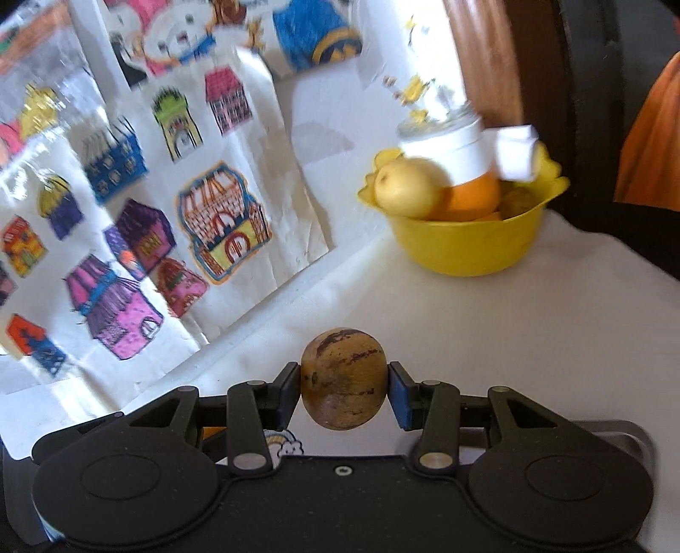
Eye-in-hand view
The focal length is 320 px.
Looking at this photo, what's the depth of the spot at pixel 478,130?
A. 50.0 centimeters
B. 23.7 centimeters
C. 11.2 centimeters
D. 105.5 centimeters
B
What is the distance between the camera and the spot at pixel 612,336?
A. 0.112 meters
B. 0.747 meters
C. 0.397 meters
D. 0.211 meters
D
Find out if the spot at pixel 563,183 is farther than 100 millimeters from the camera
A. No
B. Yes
B
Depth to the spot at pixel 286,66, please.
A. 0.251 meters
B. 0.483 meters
A
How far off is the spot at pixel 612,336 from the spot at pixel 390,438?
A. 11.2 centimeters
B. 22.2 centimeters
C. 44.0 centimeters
B
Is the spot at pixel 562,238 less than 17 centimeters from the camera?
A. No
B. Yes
A
